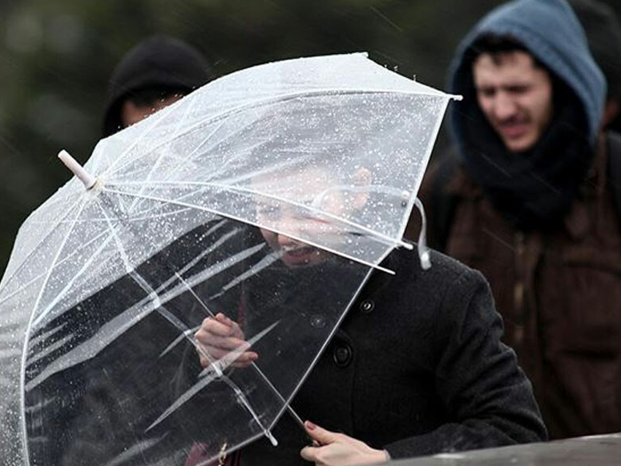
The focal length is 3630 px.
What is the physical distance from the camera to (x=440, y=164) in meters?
11.4

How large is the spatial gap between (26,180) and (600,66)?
10123 millimetres

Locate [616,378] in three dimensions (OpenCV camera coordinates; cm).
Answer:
(88, 42, 1047)

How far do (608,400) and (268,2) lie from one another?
11915 millimetres

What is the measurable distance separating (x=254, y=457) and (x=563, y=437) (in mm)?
2967

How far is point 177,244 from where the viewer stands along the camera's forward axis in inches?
279

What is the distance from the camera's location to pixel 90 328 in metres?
7.11

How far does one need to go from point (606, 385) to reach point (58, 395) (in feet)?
11.4

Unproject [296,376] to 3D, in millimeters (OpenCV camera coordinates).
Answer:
(-26, 278, 7031)

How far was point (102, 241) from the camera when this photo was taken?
709 centimetres

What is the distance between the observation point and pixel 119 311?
7.11 metres

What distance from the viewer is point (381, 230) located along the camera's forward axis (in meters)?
6.87

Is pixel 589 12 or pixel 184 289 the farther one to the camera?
pixel 589 12

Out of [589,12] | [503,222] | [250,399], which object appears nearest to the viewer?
[250,399]

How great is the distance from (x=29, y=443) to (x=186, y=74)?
4.59 meters

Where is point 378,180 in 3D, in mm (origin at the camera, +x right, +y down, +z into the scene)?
(133, -101, 7066)

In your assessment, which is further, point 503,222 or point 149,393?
point 503,222

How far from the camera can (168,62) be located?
1156 centimetres

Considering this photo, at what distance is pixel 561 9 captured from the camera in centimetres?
1131

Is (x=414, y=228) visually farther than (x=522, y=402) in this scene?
Yes

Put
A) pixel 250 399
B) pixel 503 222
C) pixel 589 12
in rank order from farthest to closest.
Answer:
1. pixel 589 12
2. pixel 503 222
3. pixel 250 399

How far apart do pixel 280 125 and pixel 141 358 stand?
547mm

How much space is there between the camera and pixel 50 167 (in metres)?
22.1
